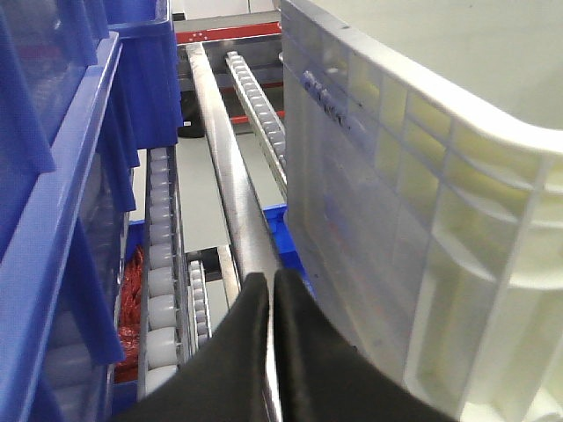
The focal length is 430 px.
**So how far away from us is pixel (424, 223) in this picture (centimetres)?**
18.5 cm

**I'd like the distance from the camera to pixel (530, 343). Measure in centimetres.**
16.2 cm

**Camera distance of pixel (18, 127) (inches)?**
8.1 in

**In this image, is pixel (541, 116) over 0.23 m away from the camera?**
yes

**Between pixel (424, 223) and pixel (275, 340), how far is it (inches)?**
4.1 in

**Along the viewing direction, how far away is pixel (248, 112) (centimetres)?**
79.7 cm

